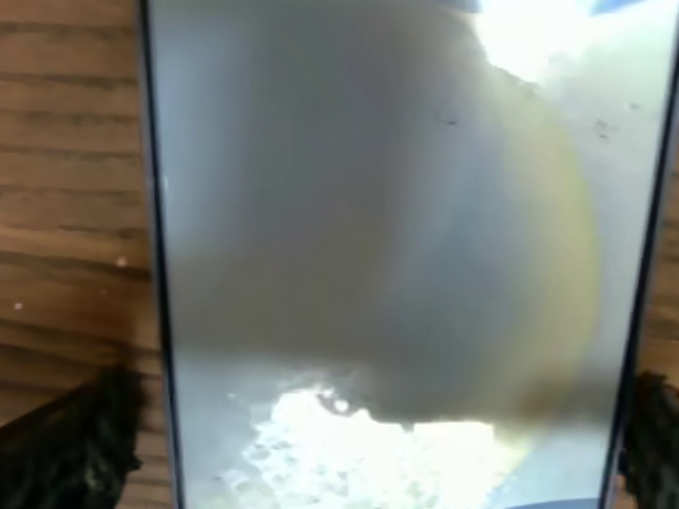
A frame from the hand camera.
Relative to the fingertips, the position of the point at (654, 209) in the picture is higher.
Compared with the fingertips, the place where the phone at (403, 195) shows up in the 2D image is higher.
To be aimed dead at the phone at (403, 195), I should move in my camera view up.
